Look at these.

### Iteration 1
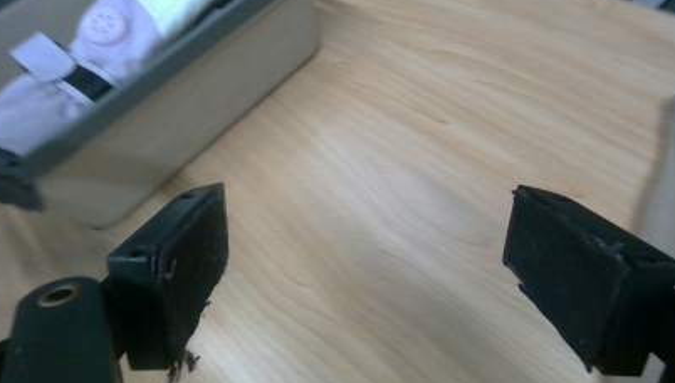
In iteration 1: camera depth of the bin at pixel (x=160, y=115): 9.1 inches

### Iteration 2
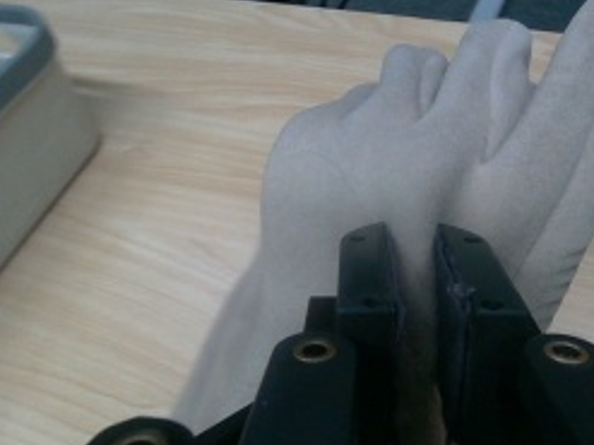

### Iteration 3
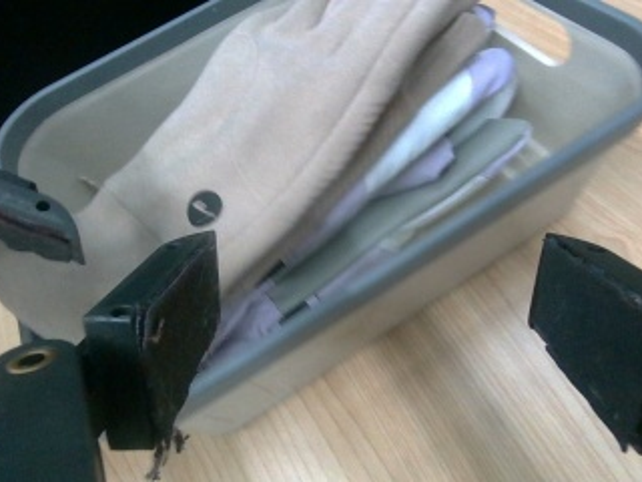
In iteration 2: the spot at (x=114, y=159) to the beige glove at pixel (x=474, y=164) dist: 11.6 inches
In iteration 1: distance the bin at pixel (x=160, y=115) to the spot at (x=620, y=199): 11.4 inches
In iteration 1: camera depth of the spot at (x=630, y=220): 8.5 inches
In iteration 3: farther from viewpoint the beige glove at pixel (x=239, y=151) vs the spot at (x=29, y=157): the spot at (x=29, y=157)
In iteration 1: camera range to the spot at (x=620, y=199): 8.8 inches
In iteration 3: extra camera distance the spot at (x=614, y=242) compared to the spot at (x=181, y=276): 5.7 inches
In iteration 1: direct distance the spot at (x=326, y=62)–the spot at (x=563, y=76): 7.3 inches
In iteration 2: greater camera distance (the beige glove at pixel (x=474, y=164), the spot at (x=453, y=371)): the beige glove at pixel (x=474, y=164)
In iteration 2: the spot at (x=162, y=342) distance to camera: 11.2 inches
